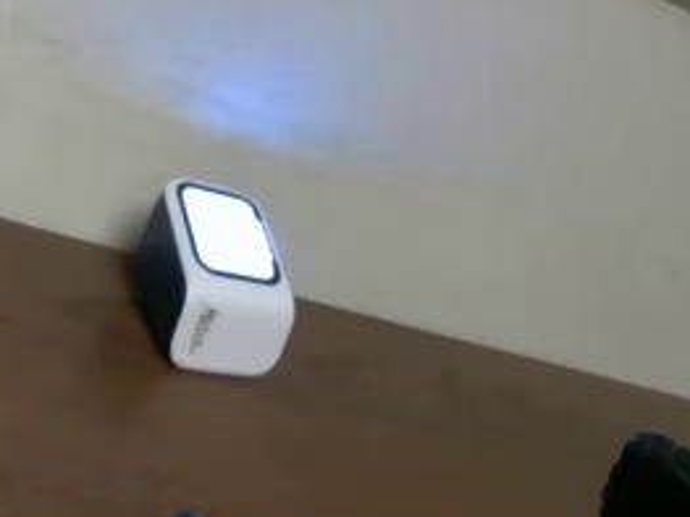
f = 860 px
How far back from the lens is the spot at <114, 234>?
645 mm.

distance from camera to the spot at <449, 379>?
755 mm.

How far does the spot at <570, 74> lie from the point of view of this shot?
742 mm.

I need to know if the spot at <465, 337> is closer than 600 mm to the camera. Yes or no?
No.

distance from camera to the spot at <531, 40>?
710 mm.

